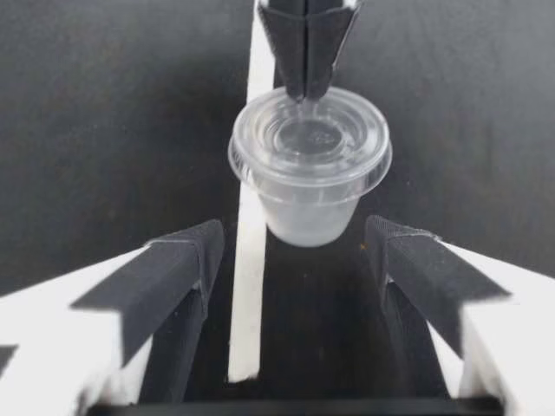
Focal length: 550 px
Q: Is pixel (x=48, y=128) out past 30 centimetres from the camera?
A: No
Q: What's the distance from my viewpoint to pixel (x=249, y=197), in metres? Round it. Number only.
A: 0.18
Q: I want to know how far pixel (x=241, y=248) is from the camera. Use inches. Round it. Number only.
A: 7
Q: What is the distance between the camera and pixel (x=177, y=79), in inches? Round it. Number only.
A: 8
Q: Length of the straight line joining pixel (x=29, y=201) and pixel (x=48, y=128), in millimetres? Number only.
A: 26
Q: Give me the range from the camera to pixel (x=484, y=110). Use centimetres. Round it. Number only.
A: 19
